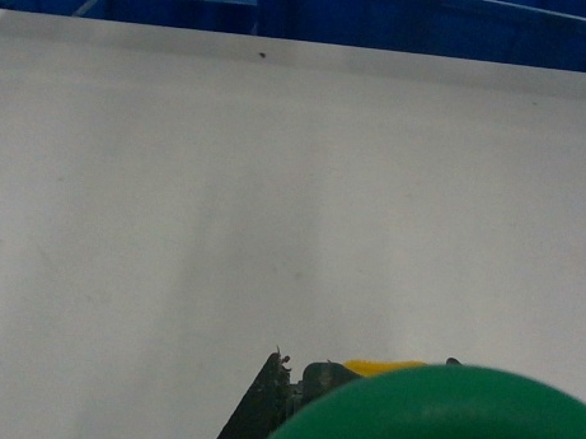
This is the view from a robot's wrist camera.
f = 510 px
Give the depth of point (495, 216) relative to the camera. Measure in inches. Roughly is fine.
12 inches
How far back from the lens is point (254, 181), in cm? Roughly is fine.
32 centimetres
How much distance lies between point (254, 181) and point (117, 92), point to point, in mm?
129 millimetres
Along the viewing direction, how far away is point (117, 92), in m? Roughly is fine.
0.37 metres
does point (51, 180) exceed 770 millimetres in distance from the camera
No
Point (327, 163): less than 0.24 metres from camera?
No
